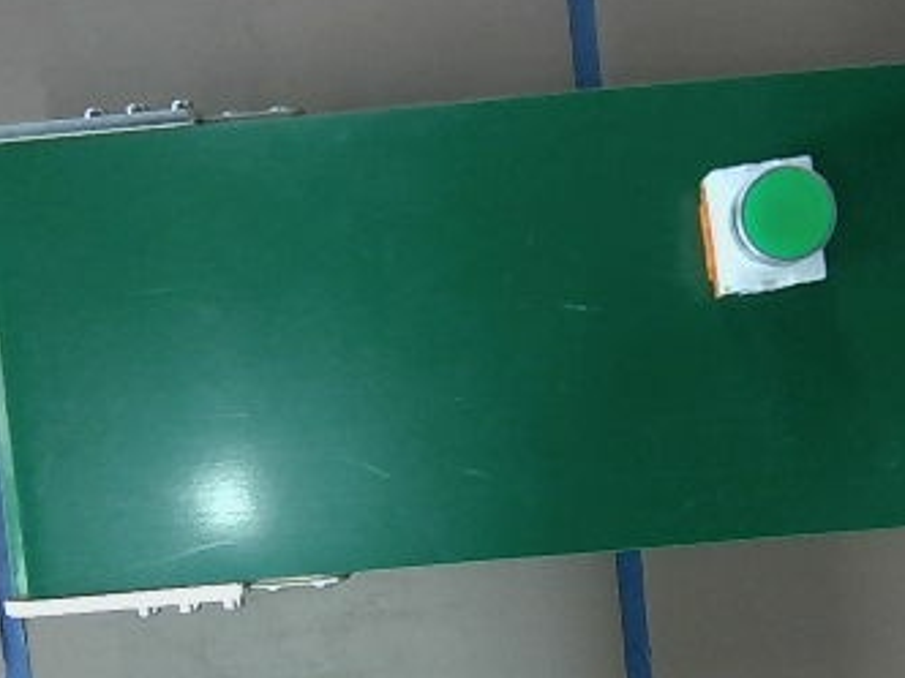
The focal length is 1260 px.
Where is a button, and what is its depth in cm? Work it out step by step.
Location: (764, 224)
Endpoints: (787, 164), (787, 260)
Apparent span = 260 - 164 = 96 px
True span: about 2.7 cm
Distance from the camera = focal length * true span / apparent span = 1260 * 2.7 / 96 = 35.4 cm
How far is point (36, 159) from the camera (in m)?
0.41
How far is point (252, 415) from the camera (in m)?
0.42
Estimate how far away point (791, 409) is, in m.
0.41
